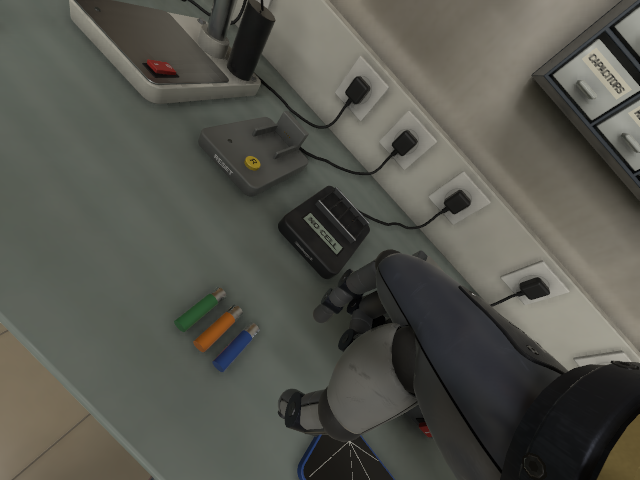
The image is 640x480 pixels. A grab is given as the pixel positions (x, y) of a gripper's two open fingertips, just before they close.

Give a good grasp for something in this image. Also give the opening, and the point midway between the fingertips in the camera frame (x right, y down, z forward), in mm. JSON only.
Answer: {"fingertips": [[168, 333], [227, 290]], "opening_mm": 66, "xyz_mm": [-116, 68, 252]}

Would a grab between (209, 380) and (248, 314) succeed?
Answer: No

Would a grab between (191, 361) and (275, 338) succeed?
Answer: No

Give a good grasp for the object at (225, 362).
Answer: [[207, 387], [261, 317]]

